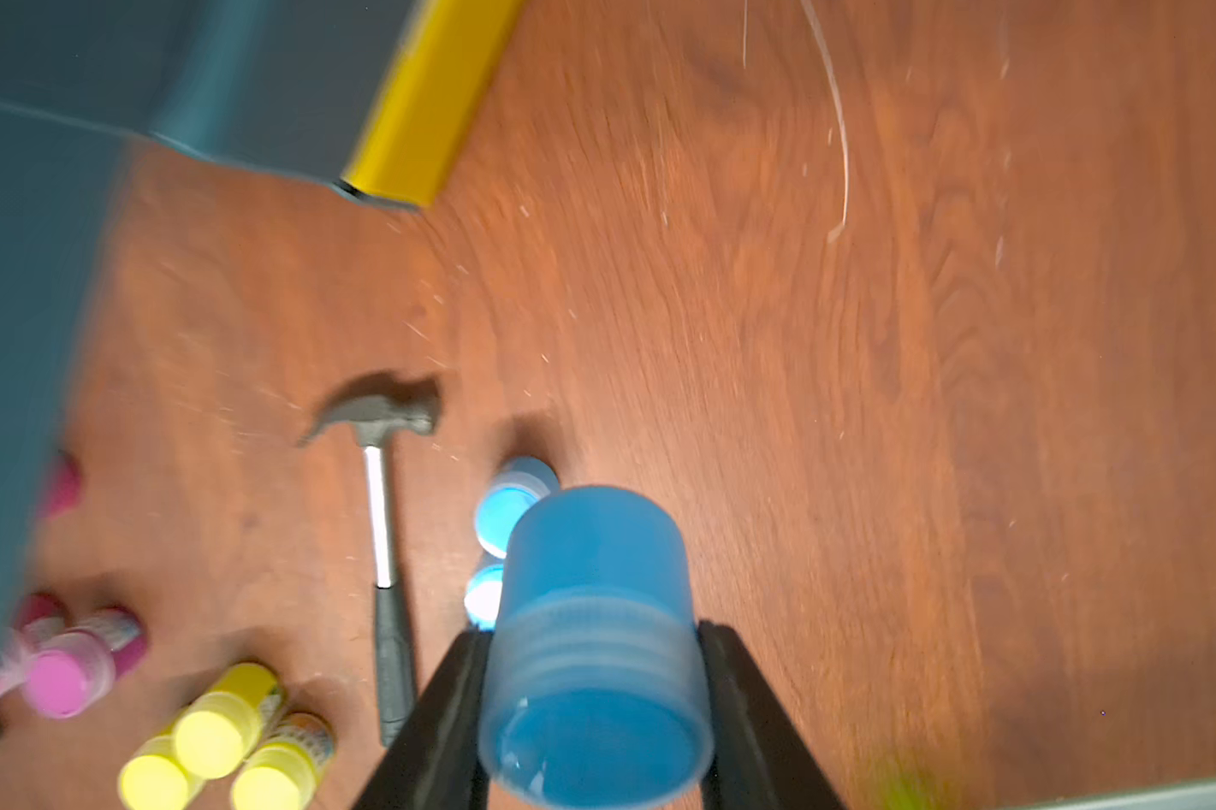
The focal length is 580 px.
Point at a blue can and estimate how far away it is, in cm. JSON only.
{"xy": [640, 712], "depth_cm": 7.3}
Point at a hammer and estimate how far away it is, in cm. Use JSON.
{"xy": [378, 416], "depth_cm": 25.7}
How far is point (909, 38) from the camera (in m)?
0.236
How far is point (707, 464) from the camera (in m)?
0.266
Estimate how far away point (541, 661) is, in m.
0.075
